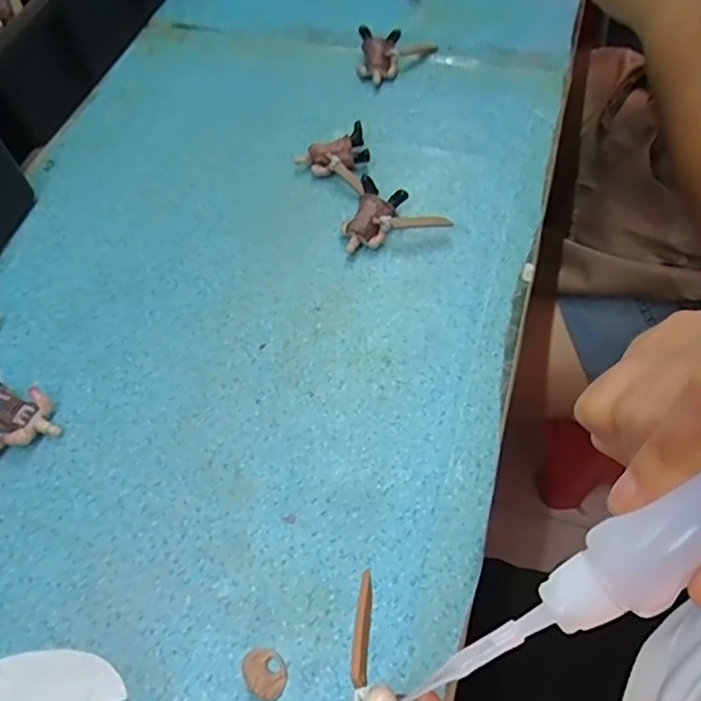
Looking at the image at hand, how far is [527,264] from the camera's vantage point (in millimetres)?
414

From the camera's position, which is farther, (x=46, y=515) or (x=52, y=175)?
(x=52, y=175)

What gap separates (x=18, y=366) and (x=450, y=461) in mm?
294

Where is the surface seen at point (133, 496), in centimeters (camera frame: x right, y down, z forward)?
(-13.0, 8.8, 34.2)

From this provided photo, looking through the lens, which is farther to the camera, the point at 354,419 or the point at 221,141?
the point at 221,141

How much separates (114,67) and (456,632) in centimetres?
56.1

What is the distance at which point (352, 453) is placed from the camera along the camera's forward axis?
0.350 m

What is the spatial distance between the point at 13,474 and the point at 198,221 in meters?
0.221

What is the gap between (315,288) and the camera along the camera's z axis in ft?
1.352

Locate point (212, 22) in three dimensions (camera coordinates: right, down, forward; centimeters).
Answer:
(-13.9, -32.9, 57.1)

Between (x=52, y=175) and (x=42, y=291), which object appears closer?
(x=42, y=291)

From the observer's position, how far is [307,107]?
51.1cm

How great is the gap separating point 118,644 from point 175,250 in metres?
0.267

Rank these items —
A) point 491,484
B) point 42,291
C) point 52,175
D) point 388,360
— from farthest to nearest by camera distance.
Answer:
1. point 52,175
2. point 42,291
3. point 388,360
4. point 491,484

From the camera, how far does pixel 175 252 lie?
432 mm

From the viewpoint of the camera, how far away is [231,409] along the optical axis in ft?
1.206

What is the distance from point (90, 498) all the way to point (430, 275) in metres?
0.267

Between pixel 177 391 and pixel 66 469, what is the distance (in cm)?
8.1

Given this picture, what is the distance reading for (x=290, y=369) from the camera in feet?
1.248

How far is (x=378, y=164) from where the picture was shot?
0.467 m

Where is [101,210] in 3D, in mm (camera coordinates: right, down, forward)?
(-201, -113, 459)

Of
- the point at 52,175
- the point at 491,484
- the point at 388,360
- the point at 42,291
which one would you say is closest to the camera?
the point at 491,484

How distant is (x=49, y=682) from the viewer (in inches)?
11.47
